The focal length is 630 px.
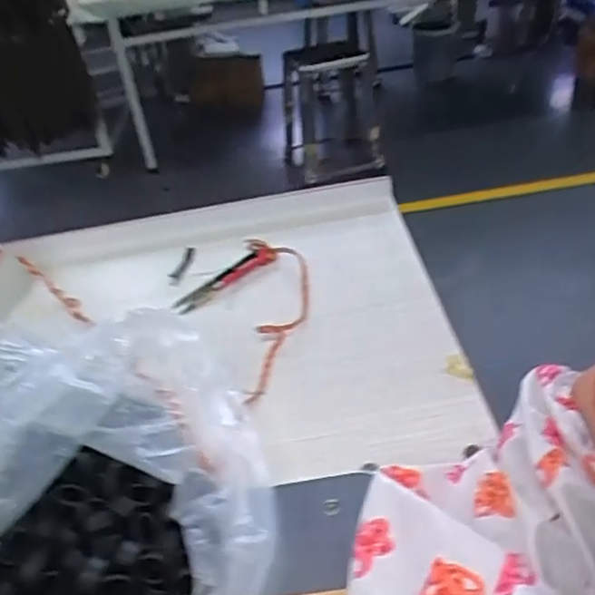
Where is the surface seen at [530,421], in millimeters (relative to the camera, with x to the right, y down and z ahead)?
(121, 65, 331)

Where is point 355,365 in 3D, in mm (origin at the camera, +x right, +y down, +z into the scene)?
(46, 54, 503)

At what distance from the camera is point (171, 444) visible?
0.389 metres

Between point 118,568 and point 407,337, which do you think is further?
point 407,337

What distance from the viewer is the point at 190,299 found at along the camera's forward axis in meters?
0.590

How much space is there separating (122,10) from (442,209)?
1.410m

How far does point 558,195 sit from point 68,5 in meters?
1.948

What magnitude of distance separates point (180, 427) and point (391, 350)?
0.189 meters

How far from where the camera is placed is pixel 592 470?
308 mm

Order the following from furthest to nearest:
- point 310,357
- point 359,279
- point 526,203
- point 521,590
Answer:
point 526,203 → point 359,279 → point 310,357 → point 521,590

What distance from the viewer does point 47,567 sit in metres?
0.343

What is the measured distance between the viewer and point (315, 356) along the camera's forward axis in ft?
1.695

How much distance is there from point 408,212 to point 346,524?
2122 millimetres

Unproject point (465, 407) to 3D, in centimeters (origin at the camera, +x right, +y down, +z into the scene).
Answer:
(11.9, 7.8, 44.7)

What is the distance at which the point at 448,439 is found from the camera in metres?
0.432

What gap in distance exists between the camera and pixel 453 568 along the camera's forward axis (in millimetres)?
268

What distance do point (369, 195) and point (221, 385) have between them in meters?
0.305

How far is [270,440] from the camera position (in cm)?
43.8

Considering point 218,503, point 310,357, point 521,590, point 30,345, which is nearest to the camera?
point 521,590

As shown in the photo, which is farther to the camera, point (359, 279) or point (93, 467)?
point (359, 279)

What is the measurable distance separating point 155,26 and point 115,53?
21.7 cm

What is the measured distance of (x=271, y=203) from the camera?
677 millimetres

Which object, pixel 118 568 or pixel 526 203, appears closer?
pixel 118 568
